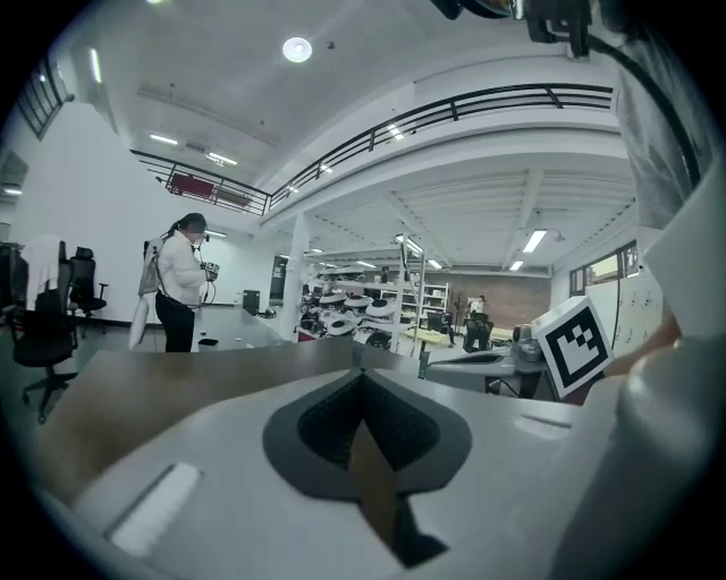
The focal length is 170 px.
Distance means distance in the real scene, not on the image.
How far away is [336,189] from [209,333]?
3116mm

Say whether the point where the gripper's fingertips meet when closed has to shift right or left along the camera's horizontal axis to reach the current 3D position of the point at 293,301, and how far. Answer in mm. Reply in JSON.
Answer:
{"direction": "left", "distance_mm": 1153}

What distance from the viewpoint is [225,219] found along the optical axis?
3.538 meters

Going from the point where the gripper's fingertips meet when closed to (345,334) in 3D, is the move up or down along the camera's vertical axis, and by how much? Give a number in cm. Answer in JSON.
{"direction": "down", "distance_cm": 58.6}

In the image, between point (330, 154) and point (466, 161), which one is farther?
point (330, 154)

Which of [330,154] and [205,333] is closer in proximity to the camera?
[205,333]

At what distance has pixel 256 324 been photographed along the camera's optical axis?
3.530 meters

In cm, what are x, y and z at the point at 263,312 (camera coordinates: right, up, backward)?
(-347.3, -88.6, -557.6)

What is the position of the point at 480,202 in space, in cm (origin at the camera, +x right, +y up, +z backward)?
(178.7, 128.6, -213.3)

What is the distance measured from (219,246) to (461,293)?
760.7 cm

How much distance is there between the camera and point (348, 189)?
2.099m

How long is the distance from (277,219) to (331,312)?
2.751 metres

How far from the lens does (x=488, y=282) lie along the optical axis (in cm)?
453.8

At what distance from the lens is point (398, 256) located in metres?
2.145

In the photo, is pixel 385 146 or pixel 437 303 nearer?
pixel 385 146

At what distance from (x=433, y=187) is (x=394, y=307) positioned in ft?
5.721

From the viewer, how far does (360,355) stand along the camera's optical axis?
543mm

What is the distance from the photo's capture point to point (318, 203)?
2521 mm

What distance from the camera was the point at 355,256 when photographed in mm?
2472

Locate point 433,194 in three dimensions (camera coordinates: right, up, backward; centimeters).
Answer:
(105.7, 136.8, -223.3)

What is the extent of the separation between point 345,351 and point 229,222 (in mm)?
4824

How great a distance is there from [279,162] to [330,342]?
6.130 metres

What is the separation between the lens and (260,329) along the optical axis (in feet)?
10.751

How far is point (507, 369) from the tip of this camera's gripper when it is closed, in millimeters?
135

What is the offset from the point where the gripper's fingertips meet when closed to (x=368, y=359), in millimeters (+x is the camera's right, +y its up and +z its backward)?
(20, -272, -623)

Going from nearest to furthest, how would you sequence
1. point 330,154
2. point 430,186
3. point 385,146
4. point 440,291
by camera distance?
point 385,146 < point 430,186 < point 330,154 < point 440,291

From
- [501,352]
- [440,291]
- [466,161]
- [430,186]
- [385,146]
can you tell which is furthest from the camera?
[440,291]
